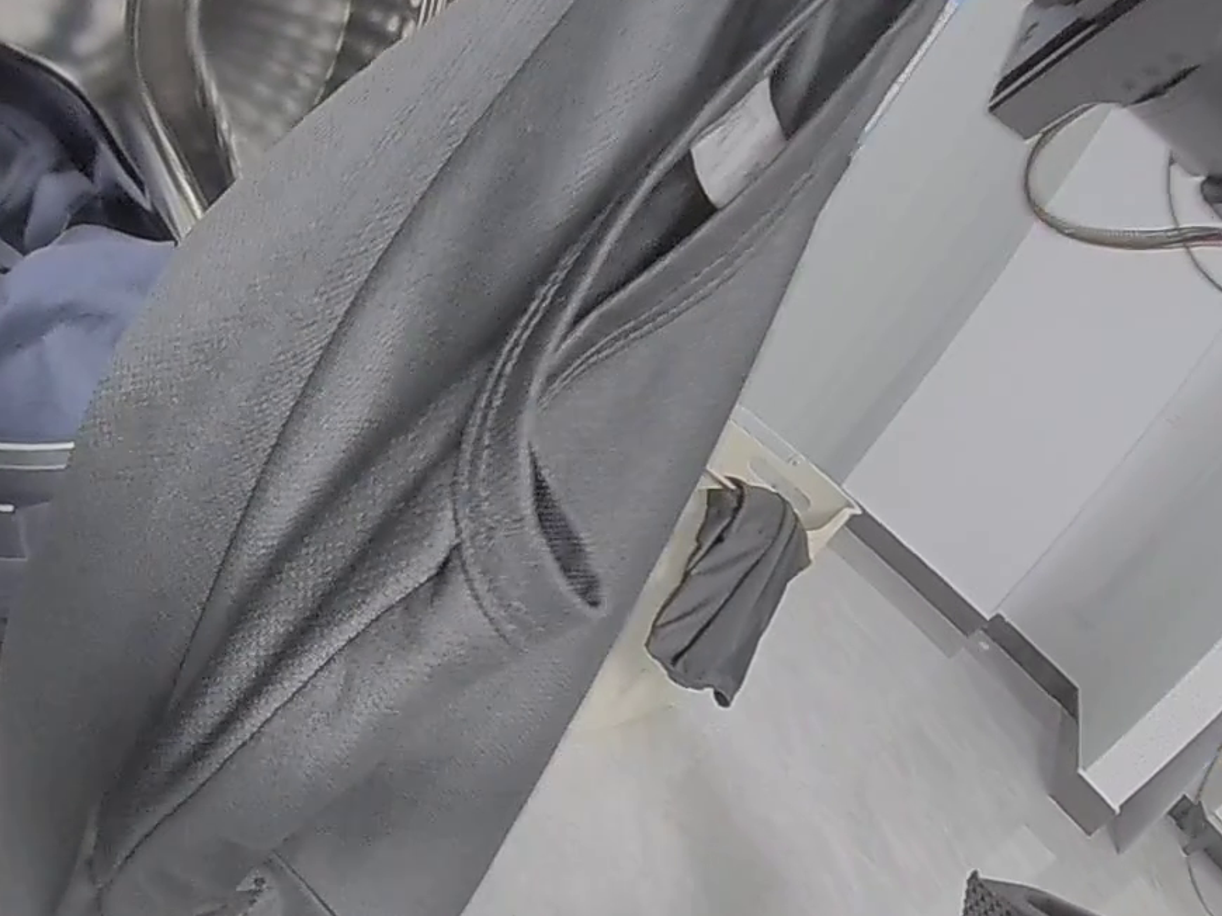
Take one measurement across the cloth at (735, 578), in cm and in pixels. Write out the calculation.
Physical span ≈ 20.9 cm
Opposite edges: (685, 687), (776, 491)
Span in pixels = √((776 − 685)² + (687 − 491)²) = 216 px
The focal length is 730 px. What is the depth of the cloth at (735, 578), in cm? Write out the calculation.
Distance = focal length × physical span / span in pixels = 730 × 20.9 / 216 = 70.6 cm
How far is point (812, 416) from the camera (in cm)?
220.8
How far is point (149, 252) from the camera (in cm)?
36.1
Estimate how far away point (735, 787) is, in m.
0.900
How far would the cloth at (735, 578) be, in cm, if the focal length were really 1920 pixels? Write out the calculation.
Distance = focal length × physical span / span in pixels = 1920 × 20.9 / 216 = 185.8 cm
